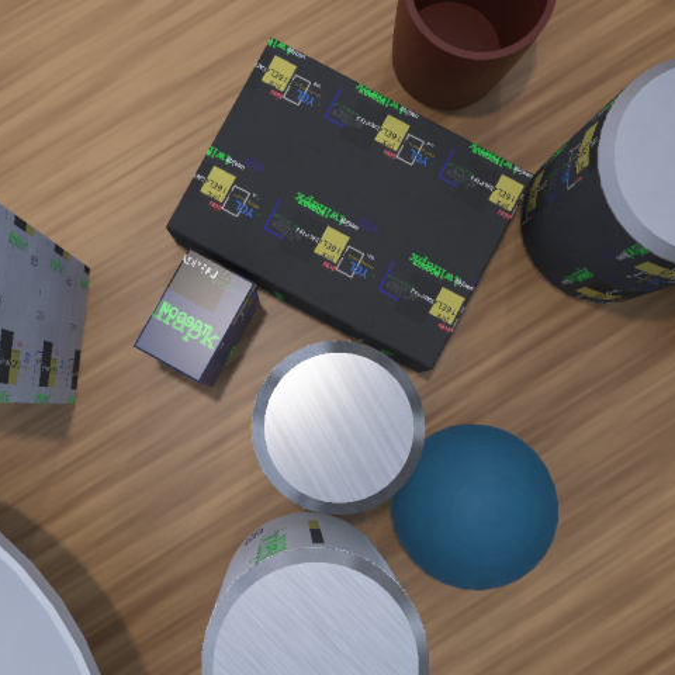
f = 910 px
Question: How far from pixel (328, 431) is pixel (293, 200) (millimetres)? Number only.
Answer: 132

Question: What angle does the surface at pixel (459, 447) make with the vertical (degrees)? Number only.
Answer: 37

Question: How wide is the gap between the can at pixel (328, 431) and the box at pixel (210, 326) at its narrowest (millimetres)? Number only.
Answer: 23

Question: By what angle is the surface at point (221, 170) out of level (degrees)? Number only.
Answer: 0

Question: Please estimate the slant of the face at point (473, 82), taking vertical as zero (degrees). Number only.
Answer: 3

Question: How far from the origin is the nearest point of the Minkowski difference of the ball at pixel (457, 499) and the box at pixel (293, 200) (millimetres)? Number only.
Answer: 25

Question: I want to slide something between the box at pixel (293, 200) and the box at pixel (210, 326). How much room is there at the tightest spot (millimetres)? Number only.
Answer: 5

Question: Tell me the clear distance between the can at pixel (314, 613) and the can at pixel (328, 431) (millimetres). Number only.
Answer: 13

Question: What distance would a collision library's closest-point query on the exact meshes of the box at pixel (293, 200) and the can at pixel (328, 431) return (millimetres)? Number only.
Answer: 13

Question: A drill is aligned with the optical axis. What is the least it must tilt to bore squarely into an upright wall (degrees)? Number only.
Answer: 84

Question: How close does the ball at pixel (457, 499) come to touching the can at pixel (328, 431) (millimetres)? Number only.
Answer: 10

